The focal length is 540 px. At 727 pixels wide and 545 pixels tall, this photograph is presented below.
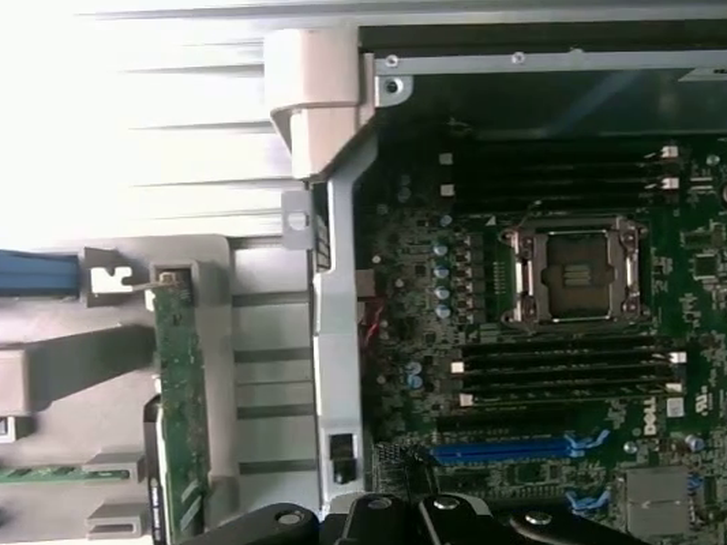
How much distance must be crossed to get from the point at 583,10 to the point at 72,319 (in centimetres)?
41.5

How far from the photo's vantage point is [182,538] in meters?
0.30

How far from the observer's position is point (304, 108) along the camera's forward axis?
0.700 feet

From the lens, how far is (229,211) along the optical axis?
382 mm

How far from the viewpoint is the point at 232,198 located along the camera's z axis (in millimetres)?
382

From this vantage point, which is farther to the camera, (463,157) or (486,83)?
(463,157)

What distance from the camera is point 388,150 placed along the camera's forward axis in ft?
1.17

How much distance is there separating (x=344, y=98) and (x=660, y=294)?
0.27 metres

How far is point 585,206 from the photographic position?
36.0cm

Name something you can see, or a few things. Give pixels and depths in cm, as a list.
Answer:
- gpu (180, 399): 31.4 cm

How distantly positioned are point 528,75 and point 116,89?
0.29m

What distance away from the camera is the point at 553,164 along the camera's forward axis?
360 mm

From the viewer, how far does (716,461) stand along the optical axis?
0.36 m

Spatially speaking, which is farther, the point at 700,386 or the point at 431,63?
the point at 700,386

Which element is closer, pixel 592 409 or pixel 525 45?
pixel 525 45

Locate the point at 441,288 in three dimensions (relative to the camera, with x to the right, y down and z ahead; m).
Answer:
(0.052, 0.011, 0.357)

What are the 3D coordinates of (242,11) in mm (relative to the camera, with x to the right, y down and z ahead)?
(-84, -182, 382)

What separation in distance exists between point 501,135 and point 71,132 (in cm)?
29.6
